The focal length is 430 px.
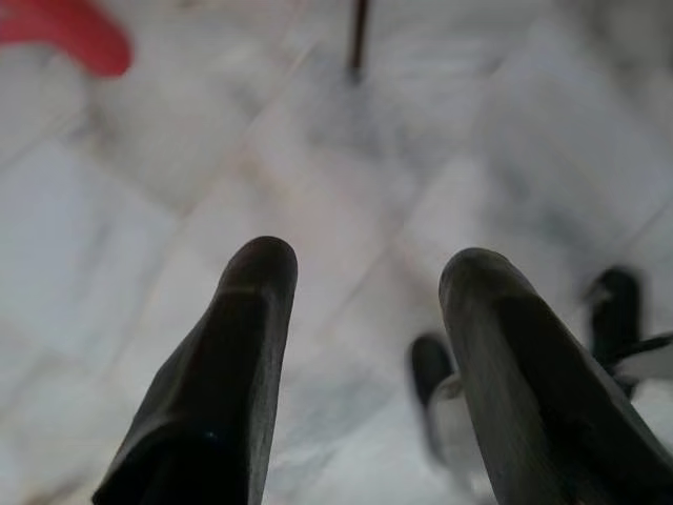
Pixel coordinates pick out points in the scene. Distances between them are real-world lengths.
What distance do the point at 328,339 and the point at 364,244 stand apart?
0.482ft

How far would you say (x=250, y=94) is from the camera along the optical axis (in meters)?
0.645

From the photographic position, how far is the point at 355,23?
0.535m

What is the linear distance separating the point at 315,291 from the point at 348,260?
66 millimetres

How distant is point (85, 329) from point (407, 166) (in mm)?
539

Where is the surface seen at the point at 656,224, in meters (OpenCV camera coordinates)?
(0.470, -0.039, 0.624)

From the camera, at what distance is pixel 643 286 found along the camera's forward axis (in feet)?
1.989

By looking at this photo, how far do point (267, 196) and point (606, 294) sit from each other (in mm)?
508

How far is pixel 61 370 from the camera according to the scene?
0.645m

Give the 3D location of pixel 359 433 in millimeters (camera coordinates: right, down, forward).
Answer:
(31, 263, 614)

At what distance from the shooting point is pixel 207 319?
6.8cm

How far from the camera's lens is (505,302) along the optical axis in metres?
0.075

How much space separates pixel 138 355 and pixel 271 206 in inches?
11.69

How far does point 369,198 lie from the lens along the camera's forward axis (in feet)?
2.051

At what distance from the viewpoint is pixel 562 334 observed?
2.63 inches

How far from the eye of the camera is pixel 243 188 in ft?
2.076

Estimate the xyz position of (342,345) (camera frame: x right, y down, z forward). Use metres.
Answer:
(0.007, 0.137, 0.621)

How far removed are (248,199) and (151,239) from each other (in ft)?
0.517
